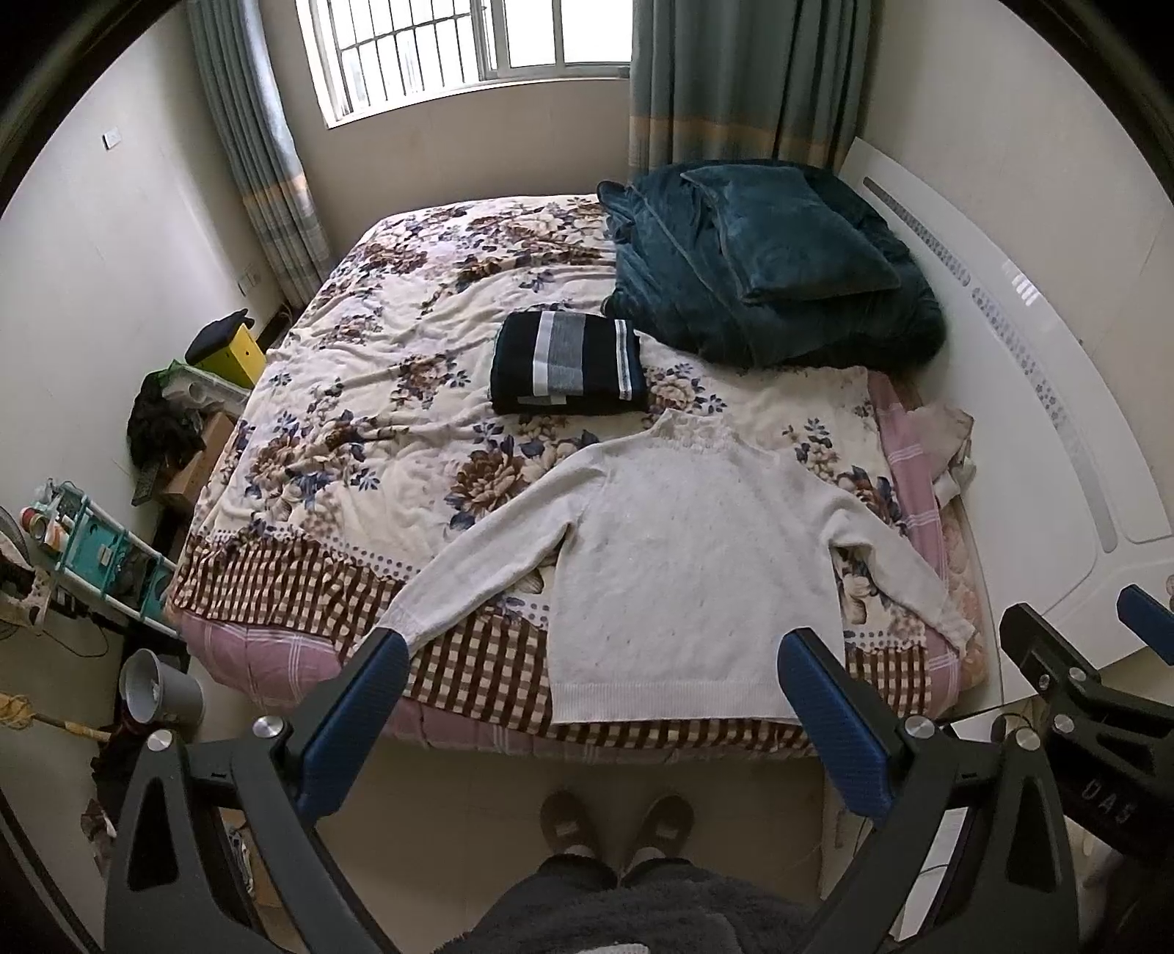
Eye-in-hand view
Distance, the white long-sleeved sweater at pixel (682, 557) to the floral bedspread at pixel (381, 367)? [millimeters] About 848 millimeters.
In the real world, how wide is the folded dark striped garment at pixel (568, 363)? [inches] About 11.9 inches.
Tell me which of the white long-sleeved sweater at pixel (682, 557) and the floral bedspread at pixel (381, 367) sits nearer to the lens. The white long-sleeved sweater.
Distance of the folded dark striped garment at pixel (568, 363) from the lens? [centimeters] About 86.3 centimeters.
